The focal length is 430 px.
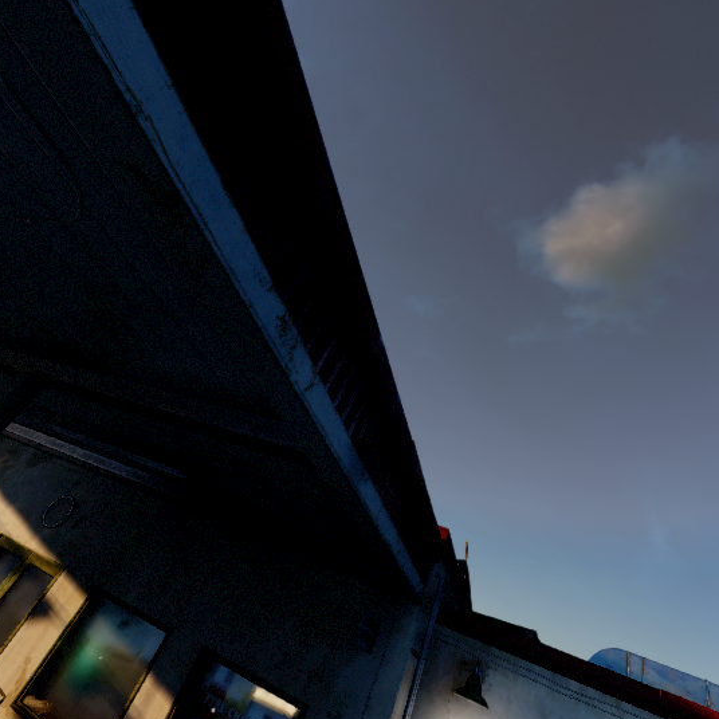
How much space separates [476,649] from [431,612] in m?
0.87

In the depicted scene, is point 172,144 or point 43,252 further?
point 43,252

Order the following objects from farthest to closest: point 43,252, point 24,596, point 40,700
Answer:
point 24,596
point 40,700
point 43,252

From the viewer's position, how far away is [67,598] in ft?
23.8

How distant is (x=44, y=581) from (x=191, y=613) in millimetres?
2991

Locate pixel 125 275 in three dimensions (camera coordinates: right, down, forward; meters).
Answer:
(-1.42, -0.52, 2.67)

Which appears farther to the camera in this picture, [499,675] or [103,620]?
[103,620]

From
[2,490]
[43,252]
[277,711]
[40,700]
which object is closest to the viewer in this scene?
[43,252]

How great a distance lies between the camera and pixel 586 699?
5567 mm

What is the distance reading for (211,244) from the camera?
5.23 ft

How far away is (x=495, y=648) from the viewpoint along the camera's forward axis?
6137 mm

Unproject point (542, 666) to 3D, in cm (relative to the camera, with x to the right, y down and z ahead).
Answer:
(246, 407, 584)

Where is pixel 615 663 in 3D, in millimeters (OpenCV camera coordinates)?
(3927, 4621, 6639)

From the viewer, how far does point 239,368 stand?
306 cm

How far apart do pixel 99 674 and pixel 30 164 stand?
282 inches

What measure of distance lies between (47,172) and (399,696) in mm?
6383

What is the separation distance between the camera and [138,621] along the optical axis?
6.79m

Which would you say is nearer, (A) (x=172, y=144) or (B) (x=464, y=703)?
(A) (x=172, y=144)

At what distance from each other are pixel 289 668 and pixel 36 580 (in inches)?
193

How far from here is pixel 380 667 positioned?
558 centimetres

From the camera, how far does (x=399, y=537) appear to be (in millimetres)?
4399

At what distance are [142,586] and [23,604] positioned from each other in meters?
2.19

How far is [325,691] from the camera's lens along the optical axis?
5.59m
